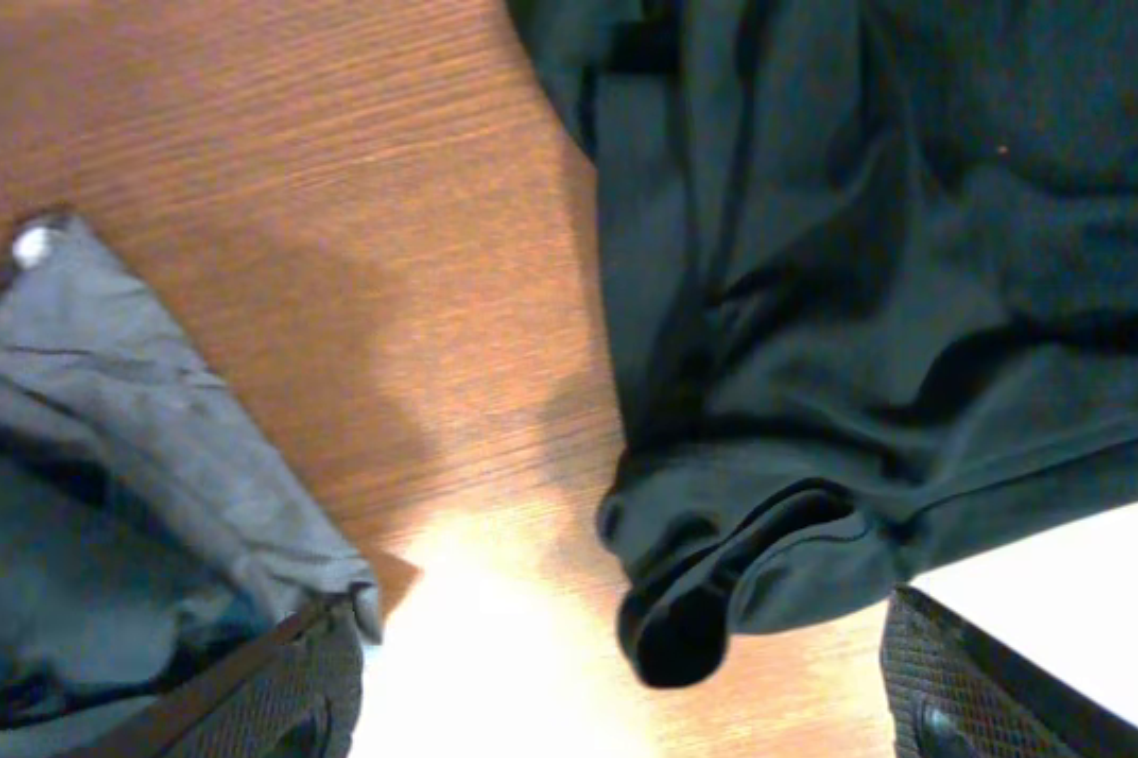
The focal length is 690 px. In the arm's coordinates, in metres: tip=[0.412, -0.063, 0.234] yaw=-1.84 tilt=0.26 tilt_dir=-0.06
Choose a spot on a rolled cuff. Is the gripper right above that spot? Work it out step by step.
Rolled cuff: pixel (720, 584)
Where the gripper would land: (652, 356)
Error right in the picture ≈ 0.036 m
Error up in the picture ≈ -0.107 m
Picture right, in the arm's axes = (cos(yaw), sin(yaw)) = (cos(-1.84), sin(-1.84)) = (-0.266, -0.964)
Picture up, in the arm's axes = (-sin(yaw), cos(yaw)) = (0.964, -0.266)
Move = error right · picture right + error up · picture up = 0.036 · (-0.266, -0.964) + (-0.107) · (0.964, -0.266) = (-0.113, -0.006) m
Goal = tip + move = (0.412, -0.063) + (-0.113, -0.006) = (0.299, -0.069) m
Distance to move = √((-0.113)² + (-0.006)²) = 0.113 m
Lined up (within 0.02 m)? 0.113 ≥ 0.02, so no
